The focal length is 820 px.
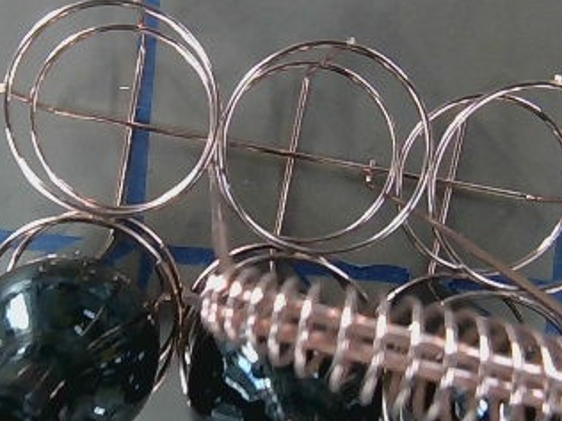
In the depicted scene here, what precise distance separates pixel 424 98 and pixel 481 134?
3.7 cm

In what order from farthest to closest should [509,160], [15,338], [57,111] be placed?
[509,160]
[57,111]
[15,338]

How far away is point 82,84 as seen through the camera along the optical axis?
43.6cm

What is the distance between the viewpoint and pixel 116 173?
44.0 cm

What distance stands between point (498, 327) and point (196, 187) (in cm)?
31.9

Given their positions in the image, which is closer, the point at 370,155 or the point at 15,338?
the point at 15,338

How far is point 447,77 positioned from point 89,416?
0.276 meters

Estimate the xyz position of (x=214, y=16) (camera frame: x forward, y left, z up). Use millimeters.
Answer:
(440, 35, 102)

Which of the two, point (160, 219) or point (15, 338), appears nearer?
point (15, 338)

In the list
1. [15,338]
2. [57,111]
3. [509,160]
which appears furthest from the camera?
[509,160]

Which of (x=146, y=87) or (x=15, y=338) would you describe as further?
(x=146, y=87)

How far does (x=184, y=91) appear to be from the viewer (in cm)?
44.1

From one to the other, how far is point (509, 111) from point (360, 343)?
0.352m

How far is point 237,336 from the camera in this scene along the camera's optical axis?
0.135 metres

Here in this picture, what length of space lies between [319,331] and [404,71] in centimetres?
33.6

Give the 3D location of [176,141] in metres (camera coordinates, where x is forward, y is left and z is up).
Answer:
(0.442, 0.056, 0.037)

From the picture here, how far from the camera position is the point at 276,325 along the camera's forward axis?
0.436ft

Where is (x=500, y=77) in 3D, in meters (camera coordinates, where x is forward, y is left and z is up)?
(0.456, -0.117, 0.071)

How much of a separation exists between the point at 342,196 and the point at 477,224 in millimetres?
76

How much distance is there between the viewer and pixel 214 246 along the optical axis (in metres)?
0.446

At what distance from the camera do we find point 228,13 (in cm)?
44.1

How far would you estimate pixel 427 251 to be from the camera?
45.1 centimetres

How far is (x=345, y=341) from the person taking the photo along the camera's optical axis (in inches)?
5.15
